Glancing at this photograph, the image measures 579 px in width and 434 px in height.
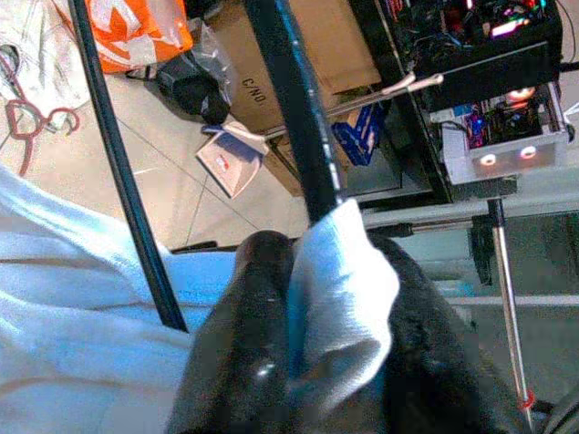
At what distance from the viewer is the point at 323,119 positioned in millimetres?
66

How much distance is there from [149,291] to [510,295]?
2.484ft

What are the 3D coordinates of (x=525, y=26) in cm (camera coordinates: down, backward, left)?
(-56.5, -107.7, -70.2)

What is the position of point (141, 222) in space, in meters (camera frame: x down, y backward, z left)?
(0.001, -0.110, 0.044)

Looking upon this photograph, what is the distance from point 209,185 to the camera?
1.293m

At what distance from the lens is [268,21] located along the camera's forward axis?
0.068 m

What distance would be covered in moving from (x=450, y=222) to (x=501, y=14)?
91.8 cm

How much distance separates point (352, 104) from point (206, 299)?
1.179 metres

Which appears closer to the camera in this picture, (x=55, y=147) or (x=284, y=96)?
(x=284, y=96)

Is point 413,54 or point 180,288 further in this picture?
point 413,54

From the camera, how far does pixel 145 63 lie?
0.943 m

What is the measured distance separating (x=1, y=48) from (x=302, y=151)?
3.364 ft

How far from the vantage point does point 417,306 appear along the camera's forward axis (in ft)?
0.204

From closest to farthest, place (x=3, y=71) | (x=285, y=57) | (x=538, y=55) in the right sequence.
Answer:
(x=285, y=57)
(x=3, y=71)
(x=538, y=55)

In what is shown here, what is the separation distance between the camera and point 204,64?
3.788 ft

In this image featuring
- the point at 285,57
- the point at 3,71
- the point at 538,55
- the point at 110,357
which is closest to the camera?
the point at 285,57

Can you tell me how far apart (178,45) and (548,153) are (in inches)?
54.11

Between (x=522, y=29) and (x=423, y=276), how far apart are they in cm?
131.3

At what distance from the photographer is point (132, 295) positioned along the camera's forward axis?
0.376ft

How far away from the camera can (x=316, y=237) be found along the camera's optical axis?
6.2 centimetres

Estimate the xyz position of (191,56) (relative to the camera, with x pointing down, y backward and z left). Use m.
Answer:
(-0.497, -1.119, 0.304)

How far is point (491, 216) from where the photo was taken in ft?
2.262

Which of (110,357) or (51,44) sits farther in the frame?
(51,44)
